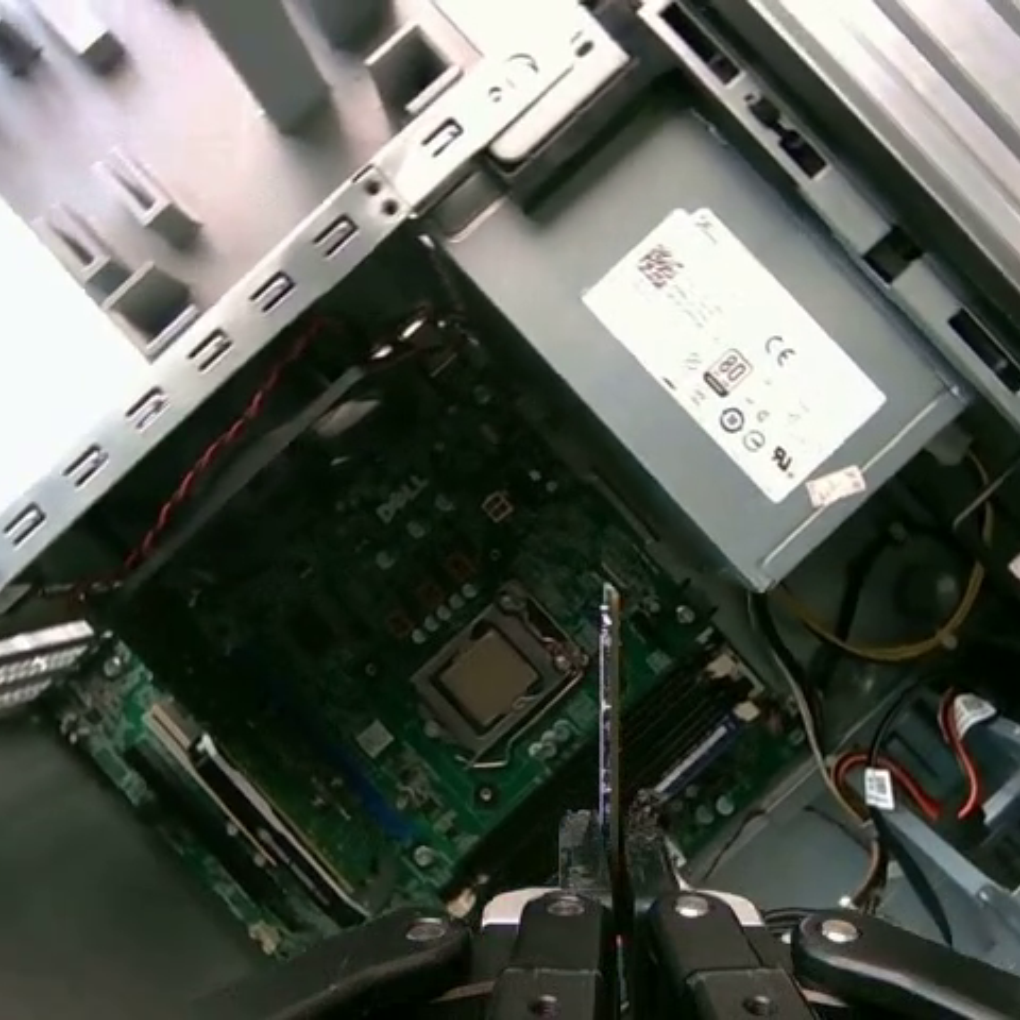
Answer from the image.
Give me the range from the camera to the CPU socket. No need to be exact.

Looking through the camera, the CPU socket is about 37 cm away.

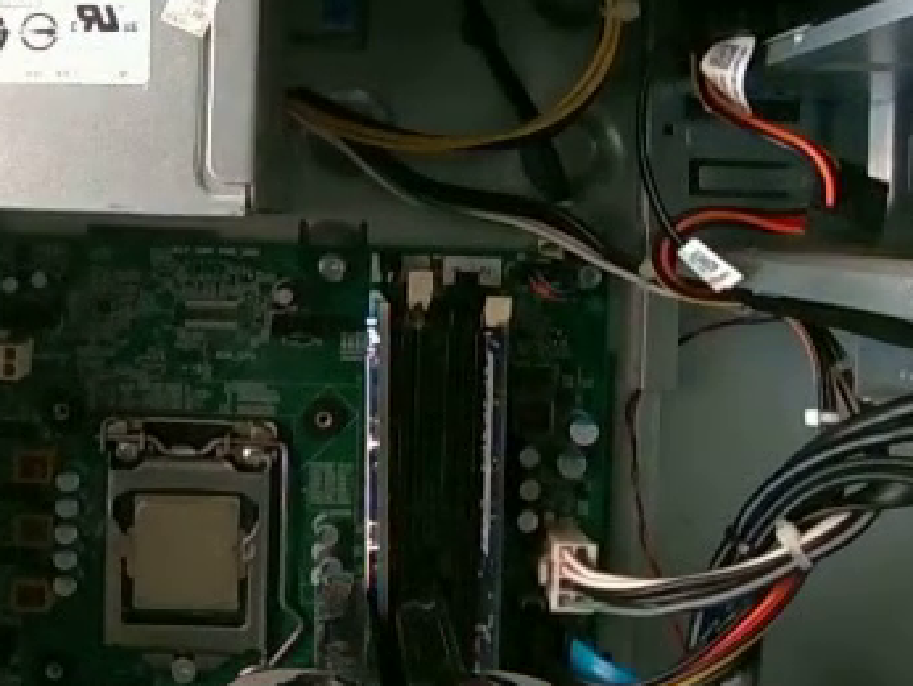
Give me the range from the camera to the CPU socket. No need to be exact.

Looking through the camera, the CPU socket is about 29 cm away.

